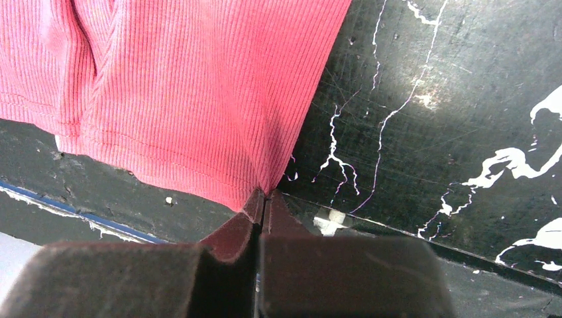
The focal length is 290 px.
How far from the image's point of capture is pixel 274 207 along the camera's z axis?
113 millimetres

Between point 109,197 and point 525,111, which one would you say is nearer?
point 525,111

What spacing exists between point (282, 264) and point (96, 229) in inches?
8.62

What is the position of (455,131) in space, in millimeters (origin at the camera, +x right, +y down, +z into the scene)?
(70, -12, 114)

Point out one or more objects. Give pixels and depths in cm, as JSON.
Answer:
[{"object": "ribbed maroon cloth", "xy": [185, 86], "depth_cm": 12.5}]

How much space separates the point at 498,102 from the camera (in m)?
0.11

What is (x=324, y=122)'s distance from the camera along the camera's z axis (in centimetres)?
12.6

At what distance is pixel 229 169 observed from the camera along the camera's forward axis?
14.0 centimetres

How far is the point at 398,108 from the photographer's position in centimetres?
11.5

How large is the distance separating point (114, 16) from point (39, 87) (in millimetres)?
63

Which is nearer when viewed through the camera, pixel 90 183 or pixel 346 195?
pixel 346 195

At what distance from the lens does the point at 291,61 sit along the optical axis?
110 mm

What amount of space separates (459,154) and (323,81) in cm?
6.4

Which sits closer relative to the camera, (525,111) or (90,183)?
(525,111)

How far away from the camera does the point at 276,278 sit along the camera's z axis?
0.03 meters

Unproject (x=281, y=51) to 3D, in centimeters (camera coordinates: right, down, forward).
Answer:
(0.0, -4.2, 10.8)

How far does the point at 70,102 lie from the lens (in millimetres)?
138

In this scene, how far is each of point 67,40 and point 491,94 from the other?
0.17 m
